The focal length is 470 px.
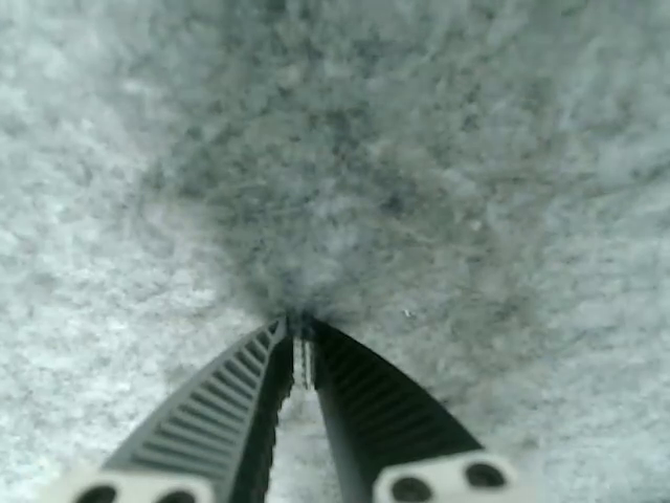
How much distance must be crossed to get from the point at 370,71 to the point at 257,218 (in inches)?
1.52

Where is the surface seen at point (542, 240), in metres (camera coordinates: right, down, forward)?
(0.050, -0.002, 0.111)

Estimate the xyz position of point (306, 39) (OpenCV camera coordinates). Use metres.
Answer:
(-0.003, -0.035, 0.079)

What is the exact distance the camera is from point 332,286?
0.391 ft

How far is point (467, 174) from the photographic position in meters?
0.098

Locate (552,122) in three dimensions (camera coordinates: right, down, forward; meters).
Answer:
(0.043, -0.024, 0.091)

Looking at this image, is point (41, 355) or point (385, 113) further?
point (41, 355)

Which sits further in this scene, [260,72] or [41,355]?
[41,355]

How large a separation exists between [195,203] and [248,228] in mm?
13

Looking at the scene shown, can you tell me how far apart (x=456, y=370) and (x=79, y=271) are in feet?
0.354

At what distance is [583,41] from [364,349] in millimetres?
75

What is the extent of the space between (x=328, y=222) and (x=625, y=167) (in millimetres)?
63

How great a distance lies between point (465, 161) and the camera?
0.315ft

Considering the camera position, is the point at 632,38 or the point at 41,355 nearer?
the point at 632,38

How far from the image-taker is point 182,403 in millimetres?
95

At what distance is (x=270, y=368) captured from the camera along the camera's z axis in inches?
4.21

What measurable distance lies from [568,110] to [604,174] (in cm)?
1.9

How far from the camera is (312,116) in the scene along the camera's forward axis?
88 millimetres

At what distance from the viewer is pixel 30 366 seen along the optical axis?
0.134 m

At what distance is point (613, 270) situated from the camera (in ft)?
0.390

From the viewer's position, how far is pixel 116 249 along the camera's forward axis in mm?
105
